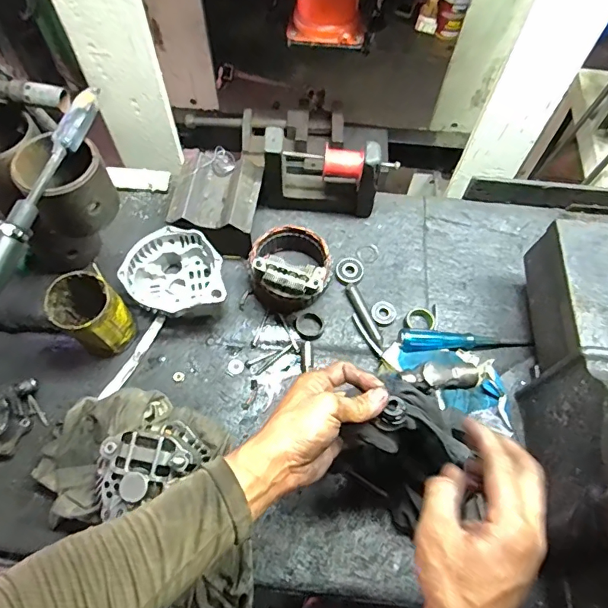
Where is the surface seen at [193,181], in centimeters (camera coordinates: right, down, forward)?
(-15.7, -17.4, 65.9)

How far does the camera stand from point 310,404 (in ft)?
1.31

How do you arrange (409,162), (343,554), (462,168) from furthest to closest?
(409,162), (462,168), (343,554)

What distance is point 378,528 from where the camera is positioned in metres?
0.55

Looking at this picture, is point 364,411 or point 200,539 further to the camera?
point 364,411

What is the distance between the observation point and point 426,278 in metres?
0.71

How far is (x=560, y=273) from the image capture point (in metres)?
0.55

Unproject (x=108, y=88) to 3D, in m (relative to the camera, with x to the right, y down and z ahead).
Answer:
(-0.327, -0.360, 0.776)

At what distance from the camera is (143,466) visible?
0.46 metres

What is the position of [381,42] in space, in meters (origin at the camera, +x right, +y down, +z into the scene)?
(0.355, -1.200, 2.132)

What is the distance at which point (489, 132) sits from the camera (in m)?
0.80

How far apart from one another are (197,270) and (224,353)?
5.29 inches

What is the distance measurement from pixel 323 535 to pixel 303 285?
0.981 ft

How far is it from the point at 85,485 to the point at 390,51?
2.21 m

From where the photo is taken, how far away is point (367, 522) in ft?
1.81

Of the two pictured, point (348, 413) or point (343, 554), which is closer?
point (348, 413)

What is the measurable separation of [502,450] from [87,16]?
77.8 cm

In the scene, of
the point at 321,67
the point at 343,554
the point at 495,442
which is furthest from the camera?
the point at 321,67

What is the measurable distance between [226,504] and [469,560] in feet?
0.58

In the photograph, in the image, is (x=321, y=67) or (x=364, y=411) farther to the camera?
(x=321, y=67)

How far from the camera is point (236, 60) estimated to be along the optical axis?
231.5 centimetres

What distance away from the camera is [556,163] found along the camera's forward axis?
3.548 ft

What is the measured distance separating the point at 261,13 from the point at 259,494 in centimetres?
242.2
